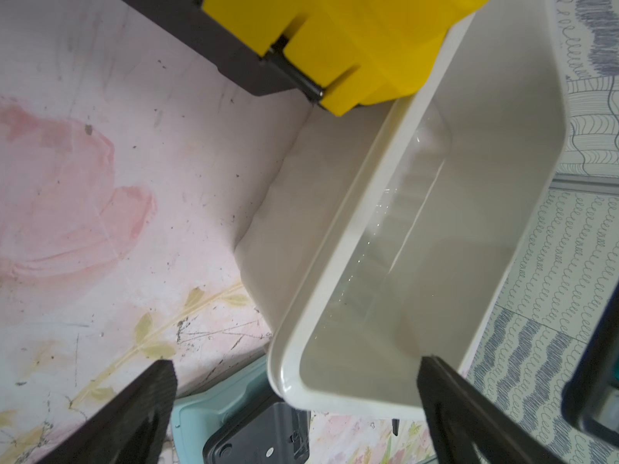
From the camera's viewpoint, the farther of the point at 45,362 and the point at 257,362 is the point at 257,362.
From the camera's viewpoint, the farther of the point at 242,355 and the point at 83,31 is the point at 242,355.
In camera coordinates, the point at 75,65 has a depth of 15.7 cm.
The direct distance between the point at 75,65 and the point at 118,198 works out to 8.3 cm.
